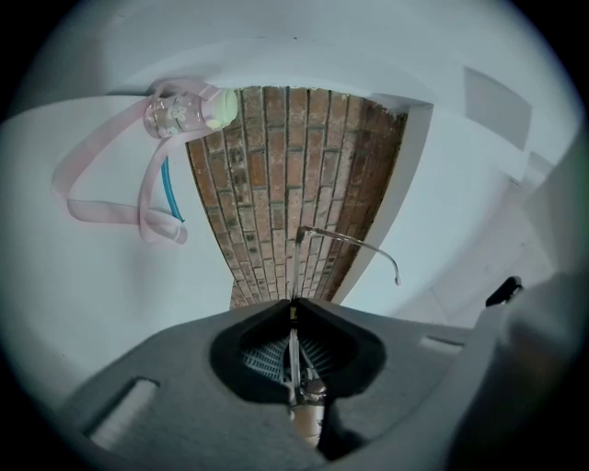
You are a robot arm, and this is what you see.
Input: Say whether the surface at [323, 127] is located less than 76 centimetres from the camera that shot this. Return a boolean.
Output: true
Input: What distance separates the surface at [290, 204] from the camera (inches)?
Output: 19.9 inches
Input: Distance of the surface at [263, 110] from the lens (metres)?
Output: 0.297 metres
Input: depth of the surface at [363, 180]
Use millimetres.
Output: 483 millimetres
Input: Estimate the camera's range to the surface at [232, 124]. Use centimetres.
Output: 30.5 centimetres
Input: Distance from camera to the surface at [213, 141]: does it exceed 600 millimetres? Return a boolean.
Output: false
